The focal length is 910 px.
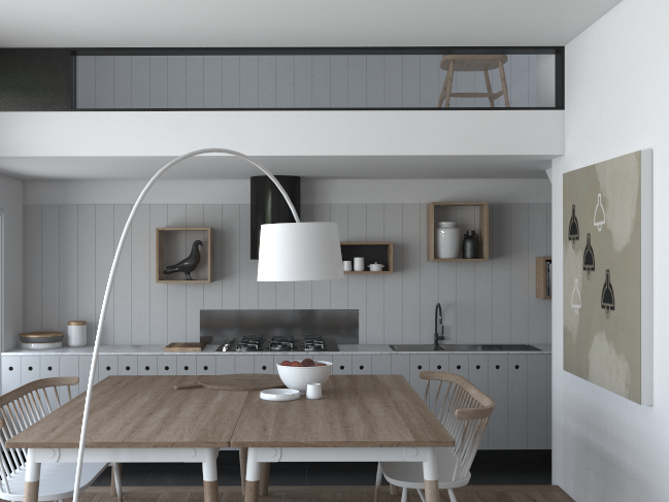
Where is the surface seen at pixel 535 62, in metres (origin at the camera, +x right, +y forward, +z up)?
(1.30, 5.95, 1.22)

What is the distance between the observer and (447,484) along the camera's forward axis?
426 centimetres

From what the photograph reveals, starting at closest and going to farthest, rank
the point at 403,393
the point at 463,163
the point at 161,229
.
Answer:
the point at 403,393, the point at 463,163, the point at 161,229

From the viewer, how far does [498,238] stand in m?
7.77

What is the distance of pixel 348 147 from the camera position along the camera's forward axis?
583 centimetres

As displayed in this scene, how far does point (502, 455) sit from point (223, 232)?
2.91 meters

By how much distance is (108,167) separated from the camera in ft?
21.5

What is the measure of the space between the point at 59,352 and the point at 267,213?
6.48 feet

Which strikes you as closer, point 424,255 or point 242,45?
point 242,45

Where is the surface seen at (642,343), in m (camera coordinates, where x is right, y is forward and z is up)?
(1.47, 4.41, -0.44)

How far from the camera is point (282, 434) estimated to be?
3.91m

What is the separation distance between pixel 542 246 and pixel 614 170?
3063mm

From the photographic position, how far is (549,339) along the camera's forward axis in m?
7.78

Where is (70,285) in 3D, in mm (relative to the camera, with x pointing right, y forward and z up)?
(-2236, 7644, -288)

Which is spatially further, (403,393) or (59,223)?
(59,223)

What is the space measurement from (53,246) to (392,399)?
396cm

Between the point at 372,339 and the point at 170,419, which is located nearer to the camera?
the point at 170,419

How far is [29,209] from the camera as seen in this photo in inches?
301

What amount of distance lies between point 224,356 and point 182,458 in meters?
3.31

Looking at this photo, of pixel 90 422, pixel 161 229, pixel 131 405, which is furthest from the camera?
pixel 161 229

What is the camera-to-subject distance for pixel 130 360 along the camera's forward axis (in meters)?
7.10

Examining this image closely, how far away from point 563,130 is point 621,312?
1.62 meters

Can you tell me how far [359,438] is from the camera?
383 cm
